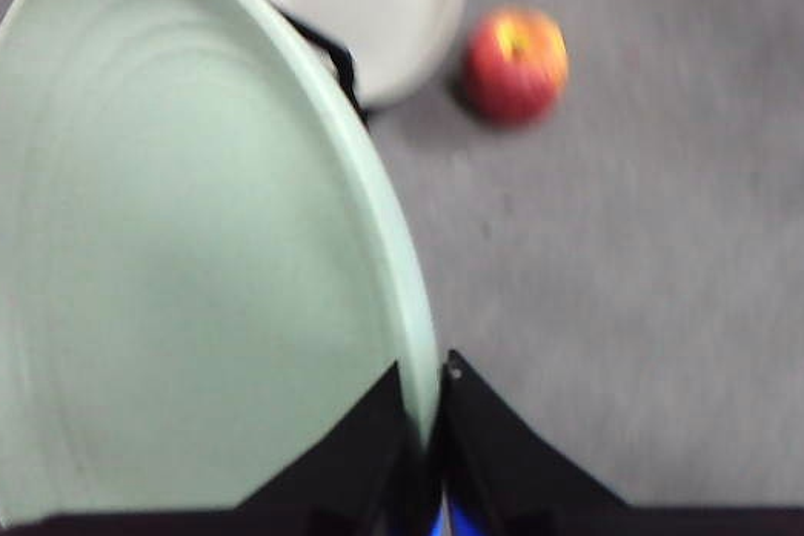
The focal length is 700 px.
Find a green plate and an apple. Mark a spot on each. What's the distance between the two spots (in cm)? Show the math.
Green plate: at (191, 275), depth ≈ 17.6 cm
Apple: at (515, 72), depth ≈ 45.7 cm
Difference across the image ≈ 16.4 cm
Depth difference = 45.7 - 17.6 = 28.1 cm
Straight-line distance = √(difference across the image² + depth difference²) = √(16.4² + 28.1²) = 32.5 cm
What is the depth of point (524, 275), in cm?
45.3
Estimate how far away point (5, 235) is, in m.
0.218
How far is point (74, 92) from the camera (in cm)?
19.1
